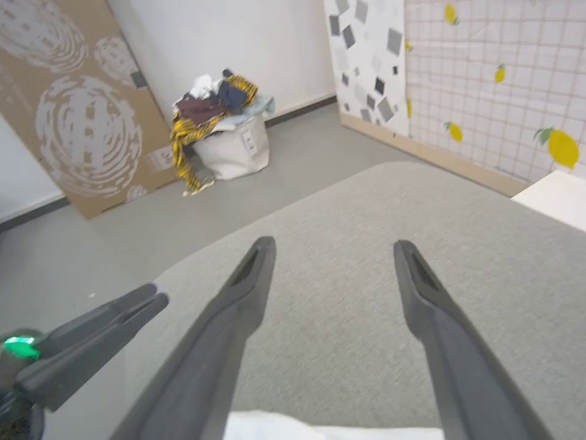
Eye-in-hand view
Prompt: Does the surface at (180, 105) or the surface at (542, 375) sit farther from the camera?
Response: Probably the surface at (180, 105).

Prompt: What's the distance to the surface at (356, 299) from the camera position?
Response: It's roughly 30 centimetres from the lens.

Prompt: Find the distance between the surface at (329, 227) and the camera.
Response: About 41 centimetres from the camera.

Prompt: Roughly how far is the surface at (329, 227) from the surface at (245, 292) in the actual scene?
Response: Roughly 33 centimetres.

